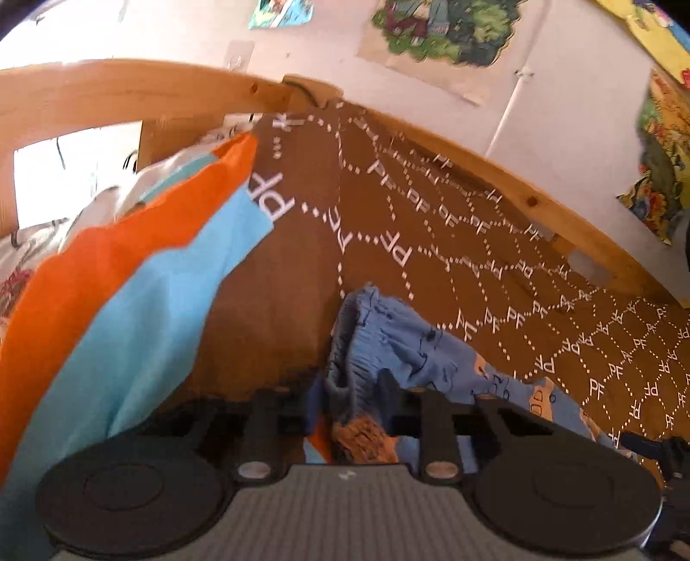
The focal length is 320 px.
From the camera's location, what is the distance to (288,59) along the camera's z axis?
1.581 ft

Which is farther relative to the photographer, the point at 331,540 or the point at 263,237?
the point at 263,237

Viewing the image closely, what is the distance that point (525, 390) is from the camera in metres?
0.275

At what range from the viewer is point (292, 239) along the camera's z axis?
167 mm

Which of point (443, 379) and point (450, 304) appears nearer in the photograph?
point (443, 379)

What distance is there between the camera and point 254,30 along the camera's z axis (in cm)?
45.1

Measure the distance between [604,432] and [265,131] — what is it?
1.595ft

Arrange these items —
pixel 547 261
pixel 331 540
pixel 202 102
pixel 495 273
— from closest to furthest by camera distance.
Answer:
1. pixel 331 540
2. pixel 202 102
3. pixel 495 273
4. pixel 547 261

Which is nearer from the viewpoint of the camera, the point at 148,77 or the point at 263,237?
the point at 263,237

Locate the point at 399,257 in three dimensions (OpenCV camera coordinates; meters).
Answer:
(0.043, -0.034, 0.263)

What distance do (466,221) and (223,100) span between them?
0.349 meters

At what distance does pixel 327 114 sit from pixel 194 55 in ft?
1.825

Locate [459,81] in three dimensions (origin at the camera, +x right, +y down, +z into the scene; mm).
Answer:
(202, -393, 457)

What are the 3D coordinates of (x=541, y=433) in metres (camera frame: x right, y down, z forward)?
(0.050, 0.035, 0.067)

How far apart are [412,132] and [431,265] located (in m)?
0.309

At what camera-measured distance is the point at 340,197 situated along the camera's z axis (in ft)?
0.748

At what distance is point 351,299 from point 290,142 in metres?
0.108

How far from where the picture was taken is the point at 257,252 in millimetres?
147

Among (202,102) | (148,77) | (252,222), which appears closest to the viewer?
(252,222)

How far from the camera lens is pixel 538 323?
1.285 ft

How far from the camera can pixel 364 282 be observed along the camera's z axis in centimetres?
22.4

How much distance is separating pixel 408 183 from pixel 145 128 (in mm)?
288

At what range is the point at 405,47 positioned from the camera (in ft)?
1.450
